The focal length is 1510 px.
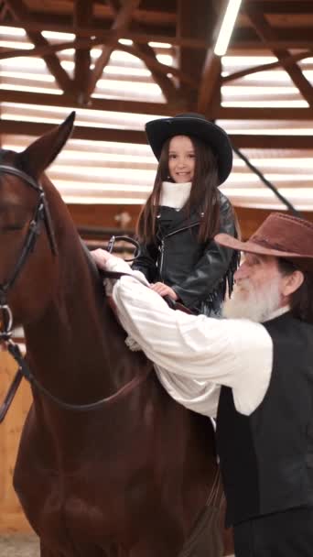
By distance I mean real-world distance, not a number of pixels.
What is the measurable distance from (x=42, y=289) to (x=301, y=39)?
55.0ft

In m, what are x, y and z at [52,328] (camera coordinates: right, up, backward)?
(-0.34, -0.16, -4.97)

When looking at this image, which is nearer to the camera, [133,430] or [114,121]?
[133,430]

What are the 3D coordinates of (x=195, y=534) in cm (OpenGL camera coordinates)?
(14, -92, -543)

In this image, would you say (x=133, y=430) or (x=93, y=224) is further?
(x=93, y=224)

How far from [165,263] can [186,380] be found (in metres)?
1.00

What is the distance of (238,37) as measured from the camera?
2118cm

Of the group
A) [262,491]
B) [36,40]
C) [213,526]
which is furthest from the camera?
[36,40]

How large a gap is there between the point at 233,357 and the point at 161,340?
258mm

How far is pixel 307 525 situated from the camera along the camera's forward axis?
4639 mm

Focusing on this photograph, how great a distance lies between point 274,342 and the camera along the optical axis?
15.8 ft

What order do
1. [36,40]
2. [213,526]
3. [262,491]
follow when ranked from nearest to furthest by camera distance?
[262,491], [213,526], [36,40]

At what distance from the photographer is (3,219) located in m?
4.45

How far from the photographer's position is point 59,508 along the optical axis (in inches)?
202

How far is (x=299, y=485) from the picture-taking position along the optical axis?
465cm

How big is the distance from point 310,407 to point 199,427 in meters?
0.97

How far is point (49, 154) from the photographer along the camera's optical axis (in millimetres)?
4656

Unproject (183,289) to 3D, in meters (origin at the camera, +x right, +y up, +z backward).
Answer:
(0.11, -0.04, -5.89)

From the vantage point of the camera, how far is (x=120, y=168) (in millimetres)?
23149

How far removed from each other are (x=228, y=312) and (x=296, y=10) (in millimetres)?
15792

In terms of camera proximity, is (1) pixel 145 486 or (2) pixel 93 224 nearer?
(1) pixel 145 486

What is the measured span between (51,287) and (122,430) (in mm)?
632

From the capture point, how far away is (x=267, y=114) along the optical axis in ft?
69.4
